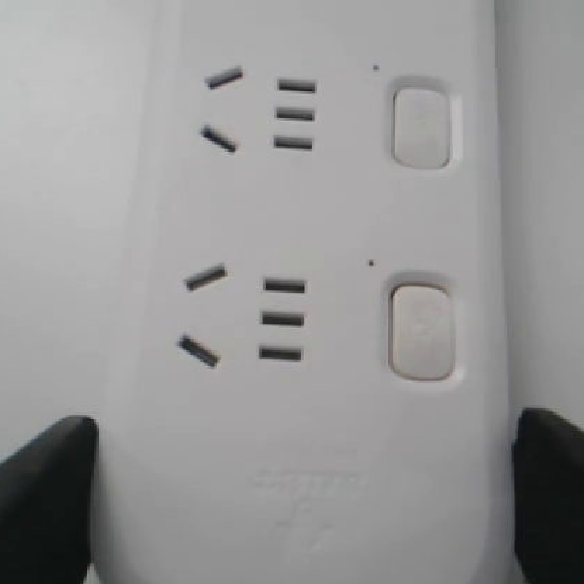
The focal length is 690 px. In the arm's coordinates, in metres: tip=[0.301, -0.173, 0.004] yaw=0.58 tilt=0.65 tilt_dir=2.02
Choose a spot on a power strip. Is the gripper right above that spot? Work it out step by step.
Power strip: at (301, 352)
Spot straight below the gripper: (308, 490)
Offset right in the picture: about -0.002 m
Offset up in the picture: about 0.022 m
Picture right, in the arm's axes = (cos(yaw), sin(yaw)) = (cos(0.58), sin(0.58)) = (0.836, 0.548)
Picture up, in the arm's axes = (-sin(yaw), cos(yaw)) = (-0.548, 0.836)
Move = offset right * picture right + offset up * picture up = -0.002 * (0.836, 0.548) + 0.022 * (-0.548, 0.836) = (-0.014, 0.017) m
Target = tip + move = (0.301, -0.173) + (-0.014, 0.017) = (0.287, -0.156) m
Distance to move = sqrt((-0.014)^2 + 0.017^2) = 0.022 m
Lined up (within 0.02 m)? 0.022 >= 0.02, so no
